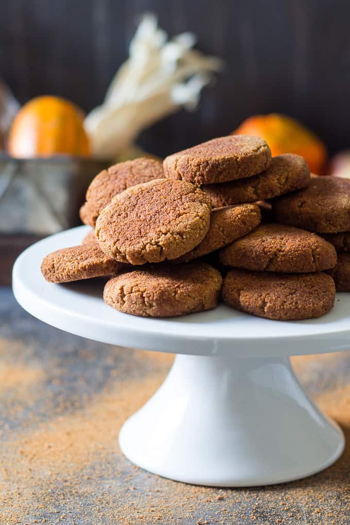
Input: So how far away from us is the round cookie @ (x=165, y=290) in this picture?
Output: About 43.8 centimeters.
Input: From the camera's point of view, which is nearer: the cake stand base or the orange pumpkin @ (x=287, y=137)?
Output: The cake stand base.
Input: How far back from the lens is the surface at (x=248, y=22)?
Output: About 85.0 centimeters.
